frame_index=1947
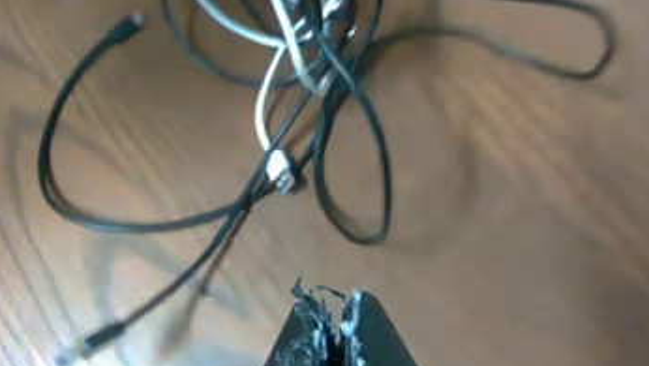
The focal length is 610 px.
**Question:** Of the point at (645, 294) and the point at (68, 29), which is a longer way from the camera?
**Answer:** the point at (68, 29)

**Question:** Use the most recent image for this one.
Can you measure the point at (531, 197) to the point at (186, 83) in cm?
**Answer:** roughly 24.5 centimetres

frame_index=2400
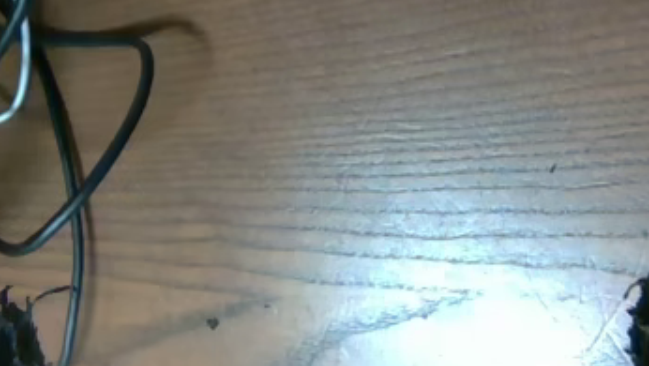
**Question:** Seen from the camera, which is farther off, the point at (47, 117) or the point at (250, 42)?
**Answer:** the point at (47, 117)

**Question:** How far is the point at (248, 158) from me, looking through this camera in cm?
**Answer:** roughly 24.1 centimetres

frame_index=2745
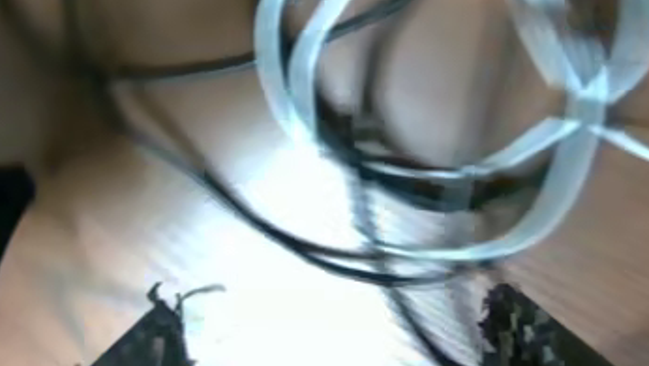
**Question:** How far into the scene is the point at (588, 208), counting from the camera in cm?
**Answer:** roughly 22.5 centimetres

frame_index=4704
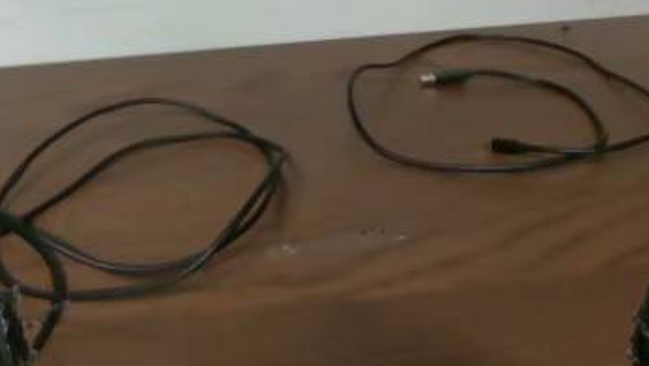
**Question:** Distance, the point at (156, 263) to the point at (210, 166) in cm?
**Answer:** roughly 10.0 centimetres

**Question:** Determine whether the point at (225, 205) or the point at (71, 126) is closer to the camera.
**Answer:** the point at (225, 205)

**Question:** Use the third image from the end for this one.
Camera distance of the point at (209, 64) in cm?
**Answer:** roughly 23.6 centimetres

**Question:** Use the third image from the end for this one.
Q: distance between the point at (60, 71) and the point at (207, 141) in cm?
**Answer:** roughly 7.6 centimetres

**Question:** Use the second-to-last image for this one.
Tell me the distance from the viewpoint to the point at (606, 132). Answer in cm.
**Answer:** roughly 21.5 centimetres

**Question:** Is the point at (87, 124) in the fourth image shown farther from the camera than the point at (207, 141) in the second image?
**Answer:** yep

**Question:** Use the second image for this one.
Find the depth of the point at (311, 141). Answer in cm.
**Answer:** roughly 23.0 centimetres

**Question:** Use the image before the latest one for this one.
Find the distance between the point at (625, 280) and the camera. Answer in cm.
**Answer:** roughly 22.8 centimetres

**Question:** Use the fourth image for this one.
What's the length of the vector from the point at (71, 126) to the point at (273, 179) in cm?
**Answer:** roughly 18.7 centimetres

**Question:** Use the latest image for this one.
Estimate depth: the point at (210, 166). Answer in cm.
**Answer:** roughly 43.8 centimetres

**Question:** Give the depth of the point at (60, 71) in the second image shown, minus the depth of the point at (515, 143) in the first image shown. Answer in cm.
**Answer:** -14.3 centimetres

